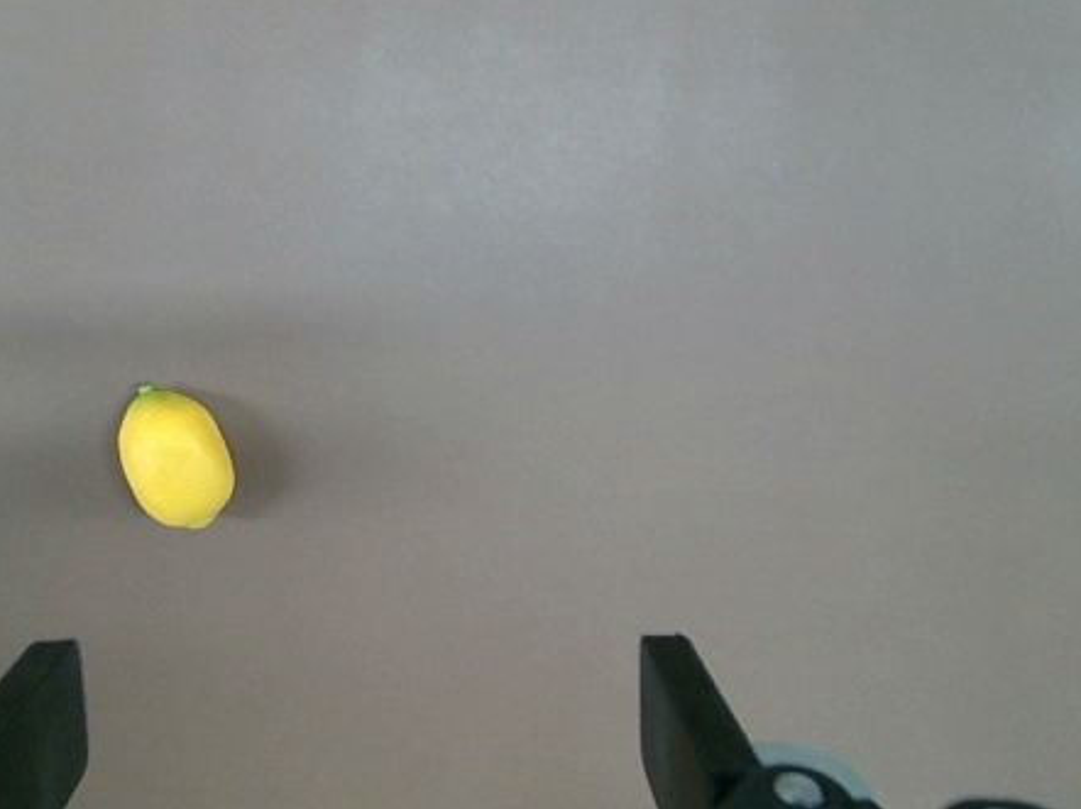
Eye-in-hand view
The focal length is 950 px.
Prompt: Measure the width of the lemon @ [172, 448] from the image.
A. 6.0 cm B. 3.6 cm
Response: A.

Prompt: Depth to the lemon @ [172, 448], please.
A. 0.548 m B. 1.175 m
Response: A.

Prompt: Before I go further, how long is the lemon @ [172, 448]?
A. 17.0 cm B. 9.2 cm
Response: B.

